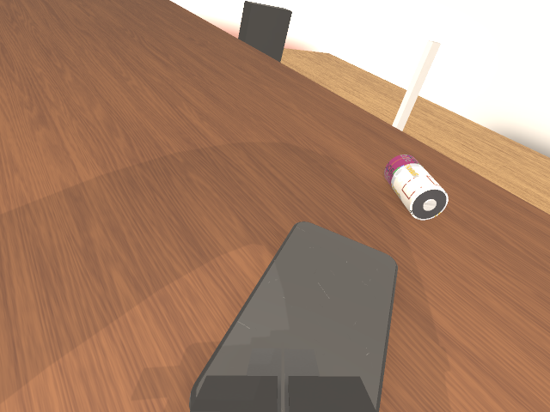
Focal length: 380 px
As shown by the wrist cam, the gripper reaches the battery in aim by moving up.
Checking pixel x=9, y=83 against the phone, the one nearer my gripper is the phone.
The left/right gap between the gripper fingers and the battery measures 11.1 centimeters right.
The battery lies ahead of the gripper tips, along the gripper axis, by 18.0 centimeters.
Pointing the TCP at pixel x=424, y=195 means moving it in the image up.
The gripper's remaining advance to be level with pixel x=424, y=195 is 17.5 centimeters.
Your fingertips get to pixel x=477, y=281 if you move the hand 13.9 centimeters right, 0.7 centimeters up and 13.5 centimeters forward.
